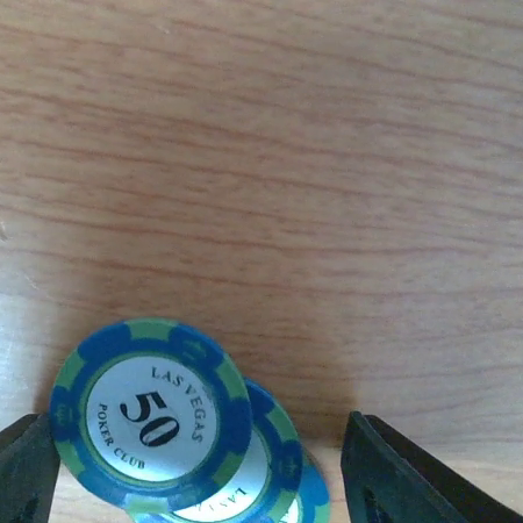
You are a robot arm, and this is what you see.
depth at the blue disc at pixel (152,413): 8.7 centimeters
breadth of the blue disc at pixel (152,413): 3.9 centimeters
